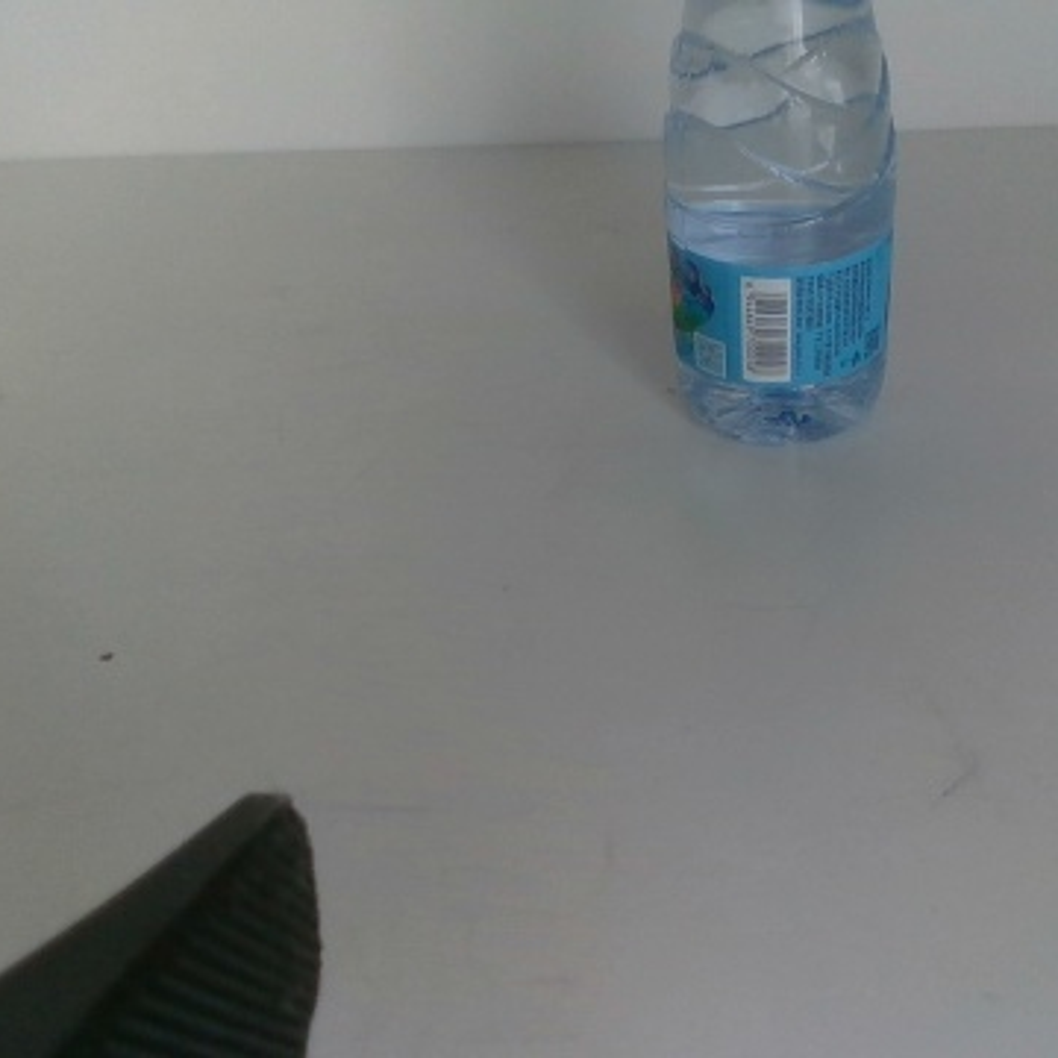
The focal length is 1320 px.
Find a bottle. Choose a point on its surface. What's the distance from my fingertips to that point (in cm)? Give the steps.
Where the fingertips would meet: pixel (706, 893), depth ≈ 11.9 cm
Bottle: pixel (777, 127), depth ≈ 35.5 cm
Forward = object depth - fingertip depth = 35.5 - 11.9 = 23.6 cm
Right of the fingertips ≈ 3.4 cm
Down from the fingertips ≈ -14.1 cm
Straight-line distance = √(forward² + right² + down²) = √(23.6² + 3.4² + (-14.1)²) = 27.7 cm
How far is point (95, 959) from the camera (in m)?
0.086
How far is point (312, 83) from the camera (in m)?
0.606
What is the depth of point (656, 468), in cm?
40.6
